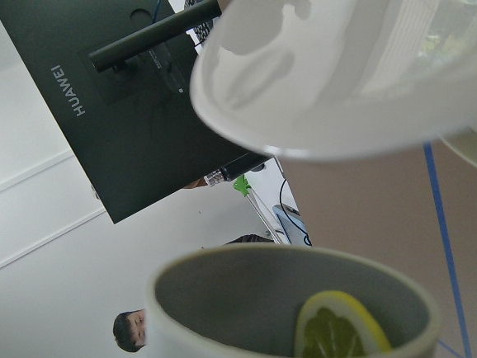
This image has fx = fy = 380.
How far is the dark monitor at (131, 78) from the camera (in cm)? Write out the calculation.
Real span ≈ 31.8 cm
Edges: (55, 121), (194, 44)
Span in pixels = √((194 - 55)² + (121 - 44)²) = 159 px
Depth = focal length × real span / span in pixels = 380 × 31.8 / 159 = 76.0 cm
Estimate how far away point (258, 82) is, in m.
0.188
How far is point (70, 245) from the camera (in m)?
2.565
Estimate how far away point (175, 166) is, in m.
0.778
